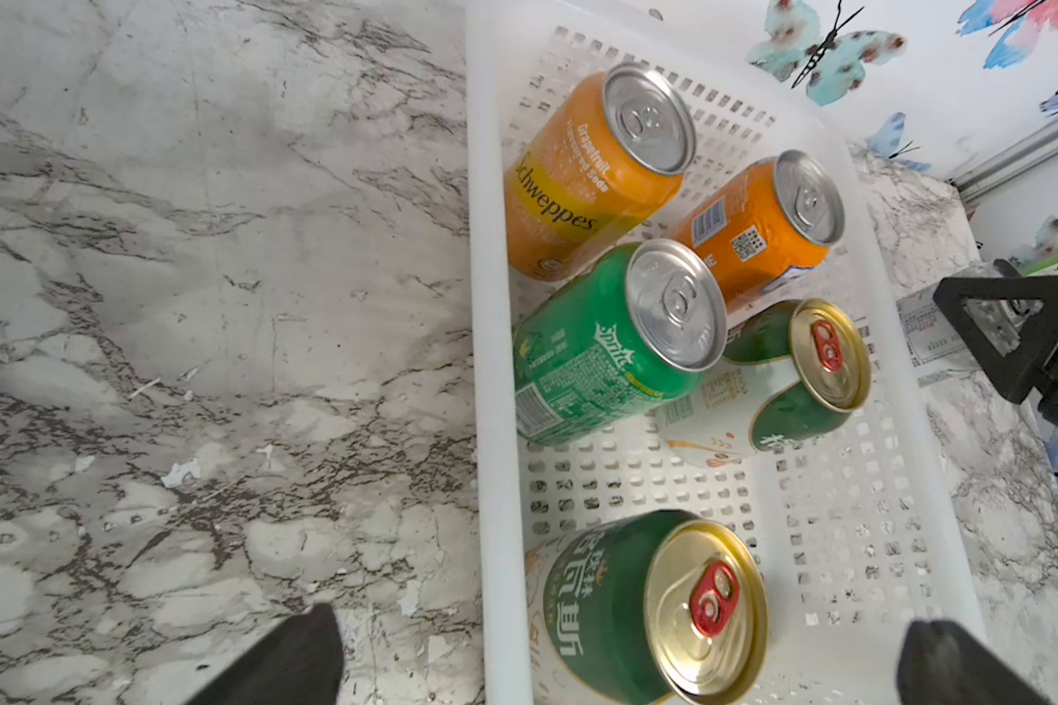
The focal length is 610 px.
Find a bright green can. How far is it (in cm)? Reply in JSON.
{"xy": [619, 345], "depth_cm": 22.9}
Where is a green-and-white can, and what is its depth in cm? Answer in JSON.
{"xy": [642, 590], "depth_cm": 18.6}
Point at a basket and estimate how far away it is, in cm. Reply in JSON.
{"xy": [841, 511], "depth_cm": 35.2}
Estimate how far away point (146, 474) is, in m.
0.226
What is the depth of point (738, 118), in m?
0.381
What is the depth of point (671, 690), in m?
0.180
